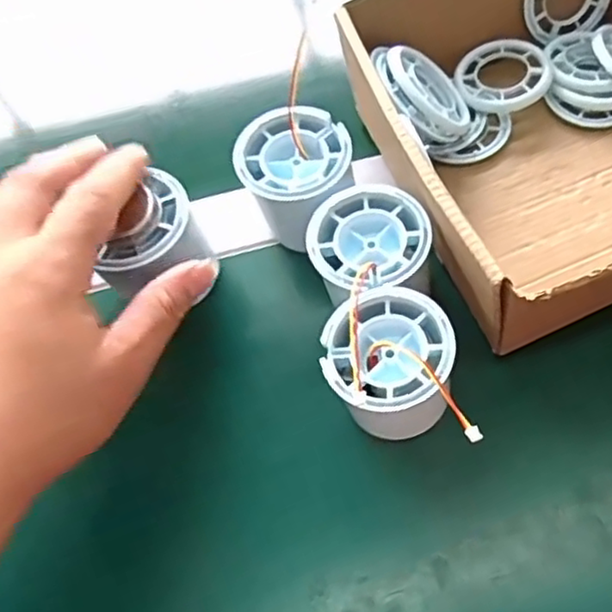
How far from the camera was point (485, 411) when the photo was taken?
0.315m

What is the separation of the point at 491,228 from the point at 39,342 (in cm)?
21.3

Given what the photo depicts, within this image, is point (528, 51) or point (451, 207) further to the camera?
point (528, 51)

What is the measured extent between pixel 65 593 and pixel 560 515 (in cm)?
21.1

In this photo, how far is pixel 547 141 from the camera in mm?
363

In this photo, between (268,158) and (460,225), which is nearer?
(460,225)

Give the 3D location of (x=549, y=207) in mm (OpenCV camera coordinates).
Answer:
(135, -54, 344)

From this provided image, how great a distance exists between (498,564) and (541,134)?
9.37 inches

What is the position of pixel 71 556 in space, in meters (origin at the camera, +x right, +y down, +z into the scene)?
(-0.091, 0.106, 0.307)

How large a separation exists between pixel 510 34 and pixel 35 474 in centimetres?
33.5

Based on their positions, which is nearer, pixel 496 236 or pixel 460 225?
pixel 460 225

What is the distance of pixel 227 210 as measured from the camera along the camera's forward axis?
38.2 cm

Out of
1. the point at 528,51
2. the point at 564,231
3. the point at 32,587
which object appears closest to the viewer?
the point at 32,587

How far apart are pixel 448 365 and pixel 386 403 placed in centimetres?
3.1

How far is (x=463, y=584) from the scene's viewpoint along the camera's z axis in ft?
0.901

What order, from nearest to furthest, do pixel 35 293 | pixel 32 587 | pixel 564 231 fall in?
pixel 35 293 → pixel 32 587 → pixel 564 231

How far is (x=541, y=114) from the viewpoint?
0.371m

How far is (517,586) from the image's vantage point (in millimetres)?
270

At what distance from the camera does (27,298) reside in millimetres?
265

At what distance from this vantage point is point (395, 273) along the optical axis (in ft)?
0.968

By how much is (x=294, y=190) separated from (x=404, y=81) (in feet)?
0.271

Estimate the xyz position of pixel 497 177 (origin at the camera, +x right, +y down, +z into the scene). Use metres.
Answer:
(0.110, -0.072, 0.358)

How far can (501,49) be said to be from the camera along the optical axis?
0.382 meters
